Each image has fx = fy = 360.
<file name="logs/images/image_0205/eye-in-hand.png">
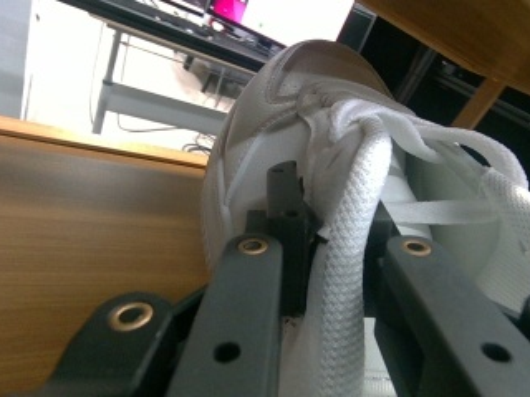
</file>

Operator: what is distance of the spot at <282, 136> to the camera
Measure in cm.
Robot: About 14.7 centimetres.
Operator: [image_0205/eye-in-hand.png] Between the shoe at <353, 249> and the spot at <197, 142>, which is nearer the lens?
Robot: It's the shoe at <353, 249>.
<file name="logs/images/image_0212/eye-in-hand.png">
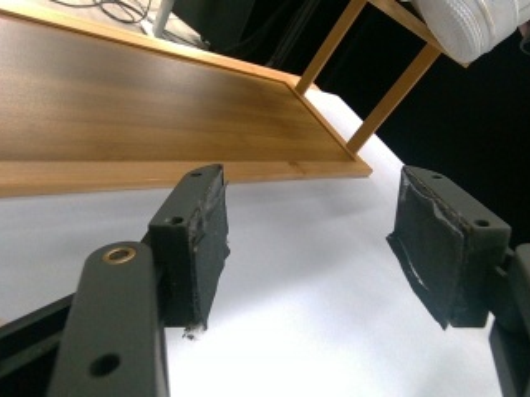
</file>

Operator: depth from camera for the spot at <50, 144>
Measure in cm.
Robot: Estimated at 25.1 centimetres.
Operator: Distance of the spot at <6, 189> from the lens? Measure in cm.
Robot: The depth is 21.2 centimetres.
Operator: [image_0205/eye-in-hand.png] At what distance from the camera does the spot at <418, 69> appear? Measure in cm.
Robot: Roughly 131.0 centimetres from the viewpoint.
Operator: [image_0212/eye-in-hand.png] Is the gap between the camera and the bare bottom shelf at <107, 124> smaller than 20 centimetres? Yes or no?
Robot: no
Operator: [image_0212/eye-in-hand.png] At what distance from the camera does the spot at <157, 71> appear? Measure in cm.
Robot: 39.6 centimetres, roughly.
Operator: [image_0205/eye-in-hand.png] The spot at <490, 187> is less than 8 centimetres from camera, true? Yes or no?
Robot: no
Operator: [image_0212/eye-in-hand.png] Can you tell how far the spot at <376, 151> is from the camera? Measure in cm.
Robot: Close to 60.2 centimetres.
